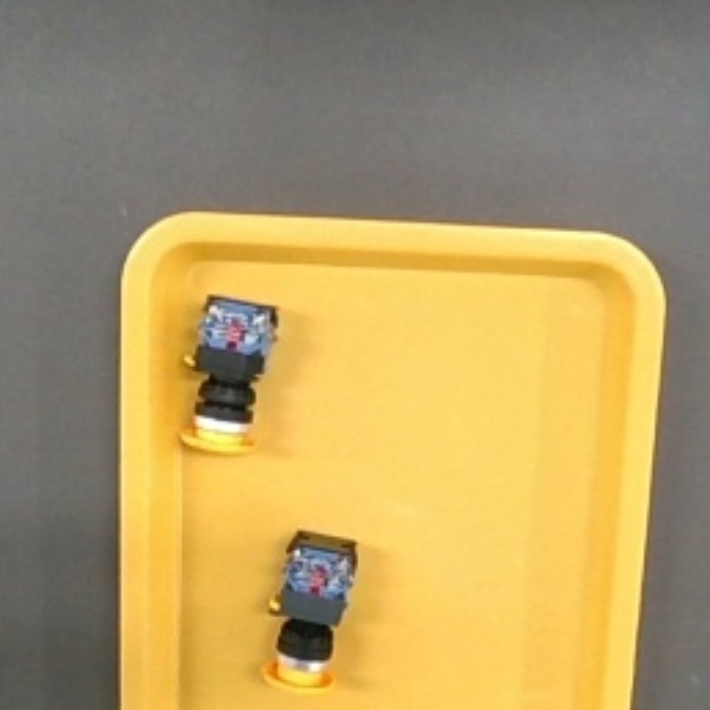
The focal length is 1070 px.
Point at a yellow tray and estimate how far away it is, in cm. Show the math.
Position in the image: (455, 392)
Opposite edges: (122, 525), (641, 552)
Apparent span = sqrt((641 - 122)^2 + (552 - 525)^2) = 520 px
True span ≈ 26.4 cm
Depth = focal length * true span / apparent span = 1070 * 26.4 / 520 = 54.3 cm
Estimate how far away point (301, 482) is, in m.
0.563
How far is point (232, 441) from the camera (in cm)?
53.1
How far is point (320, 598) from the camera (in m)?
0.534
